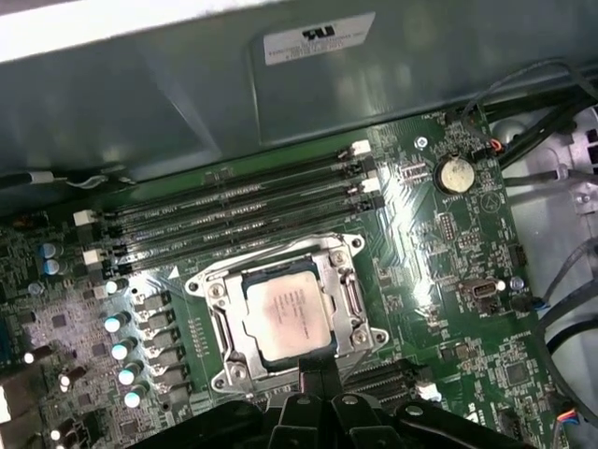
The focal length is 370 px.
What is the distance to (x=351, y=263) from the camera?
8.16 inches

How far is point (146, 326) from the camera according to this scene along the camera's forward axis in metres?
0.202

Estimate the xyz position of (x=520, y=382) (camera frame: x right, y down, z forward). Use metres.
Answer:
(0.133, 0.091, 0.218)

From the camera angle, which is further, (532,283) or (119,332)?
(532,283)

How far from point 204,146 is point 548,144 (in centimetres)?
21.9

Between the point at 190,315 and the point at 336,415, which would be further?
the point at 190,315

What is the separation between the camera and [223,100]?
128mm

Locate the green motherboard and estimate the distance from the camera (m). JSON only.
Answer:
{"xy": [448, 253], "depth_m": 0.216}

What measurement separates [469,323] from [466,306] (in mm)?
10

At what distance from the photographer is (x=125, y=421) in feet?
0.660

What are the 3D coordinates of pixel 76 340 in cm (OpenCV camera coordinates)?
(-12.0, 6.1, 20.0)

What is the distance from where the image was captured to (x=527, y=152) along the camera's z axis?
0.230 meters

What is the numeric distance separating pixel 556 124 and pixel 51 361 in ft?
1.066

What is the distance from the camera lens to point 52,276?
20.0 centimetres

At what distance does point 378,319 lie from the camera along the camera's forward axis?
212mm

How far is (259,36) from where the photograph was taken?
0.303 ft

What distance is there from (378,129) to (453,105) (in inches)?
1.83

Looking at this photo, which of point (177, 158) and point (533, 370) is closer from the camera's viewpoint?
point (177, 158)
